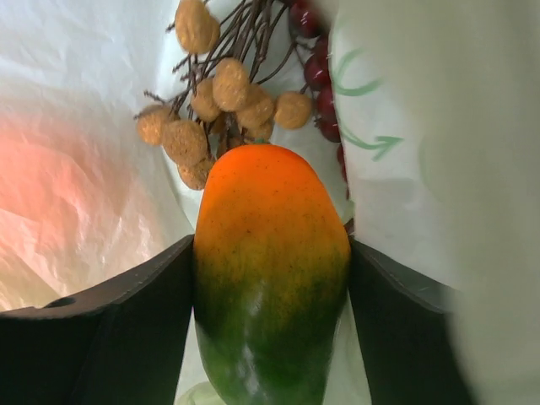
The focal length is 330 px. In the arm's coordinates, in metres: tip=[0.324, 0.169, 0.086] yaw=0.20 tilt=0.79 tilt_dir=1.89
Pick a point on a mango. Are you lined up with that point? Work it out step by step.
Mango: at (270, 253)
Spot straight below the gripper: (266, 238)
Gap right in the picture ≈ 0.007 m
Gap up in the picture ≈ 0.003 m
Picture right, in the arm's axes = (cos(yaw), sin(yaw)) = (cos(0.20), sin(0.20)) = (0.980, 0.199)
Picture up, in the arm's axes = (-sin(yaw), cos(yaw)) = (-0.199, 0.980)
Move = gap right · picture right + gap up · picture up = 0.007 · (0.980, 0.199) + 0.003 · (-0.199, 0.980) = (0.006, 0.004) m
Goal = tip + move = (0.324, 0.169) + (0.006, 0.004) = (0.330, 0.173) m
Length of the move = √(0.006² + 0.004²) = 0.007 m
Lined up (within 0.02 m)? 0.007 < 0.02, so yes
